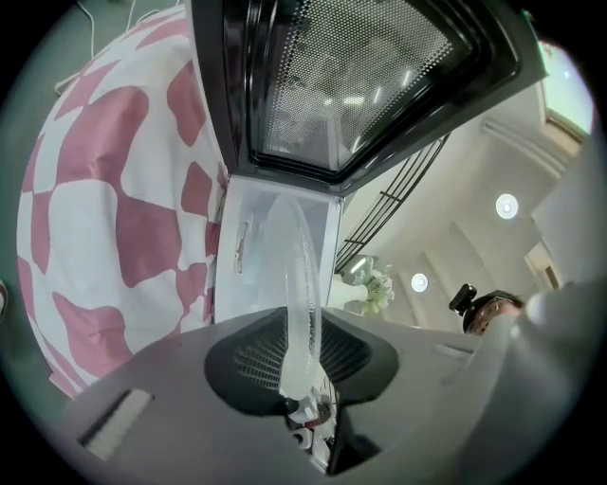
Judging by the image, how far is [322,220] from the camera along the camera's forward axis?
0.305 metres

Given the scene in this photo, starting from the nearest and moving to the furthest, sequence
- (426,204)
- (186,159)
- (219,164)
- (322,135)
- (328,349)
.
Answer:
1. (328,349)
2. (186,159)
3. (322,135)
4. (219,164)
5. (426,204)

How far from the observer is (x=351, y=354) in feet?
0.221

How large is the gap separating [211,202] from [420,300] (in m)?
5.016

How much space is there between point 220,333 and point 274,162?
0.230 metres

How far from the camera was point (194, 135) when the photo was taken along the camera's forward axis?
11.1 cm

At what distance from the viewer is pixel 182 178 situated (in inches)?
4.49

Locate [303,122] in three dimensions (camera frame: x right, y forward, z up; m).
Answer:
(0.002, 0.139, 0.138)

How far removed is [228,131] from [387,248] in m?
4.493

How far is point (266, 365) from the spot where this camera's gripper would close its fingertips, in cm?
5.5

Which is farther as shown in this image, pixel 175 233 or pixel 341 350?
pixel 175 233

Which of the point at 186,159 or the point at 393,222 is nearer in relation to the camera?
the point at 186,159

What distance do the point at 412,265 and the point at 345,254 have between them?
2216mm

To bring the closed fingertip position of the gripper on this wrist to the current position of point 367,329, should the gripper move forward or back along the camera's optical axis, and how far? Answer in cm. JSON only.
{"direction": "back", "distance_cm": 3.9}

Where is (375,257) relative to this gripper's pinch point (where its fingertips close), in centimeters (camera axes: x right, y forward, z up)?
(225.4, 395.4, -44.8)

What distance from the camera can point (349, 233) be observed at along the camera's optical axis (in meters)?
3.253

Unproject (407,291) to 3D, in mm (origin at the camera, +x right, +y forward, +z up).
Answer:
(3277, 3680, -1561)

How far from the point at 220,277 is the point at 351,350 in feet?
0.815

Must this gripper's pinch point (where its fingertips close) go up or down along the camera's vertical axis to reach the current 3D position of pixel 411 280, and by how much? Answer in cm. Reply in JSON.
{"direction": "down", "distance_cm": 117.7}

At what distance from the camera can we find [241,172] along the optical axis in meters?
0.223

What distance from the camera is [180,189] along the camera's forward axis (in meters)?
0.115

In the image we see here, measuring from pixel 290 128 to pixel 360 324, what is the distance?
210mm

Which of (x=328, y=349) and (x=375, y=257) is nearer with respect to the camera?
(x=328, y=349)

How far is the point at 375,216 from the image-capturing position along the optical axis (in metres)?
2.970

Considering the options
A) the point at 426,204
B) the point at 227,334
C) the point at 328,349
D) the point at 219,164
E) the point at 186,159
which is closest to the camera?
the point at 227,334

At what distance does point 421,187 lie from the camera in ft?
7.797

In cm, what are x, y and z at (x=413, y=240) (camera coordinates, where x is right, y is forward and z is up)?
(326.0, 350.2, 1.9)
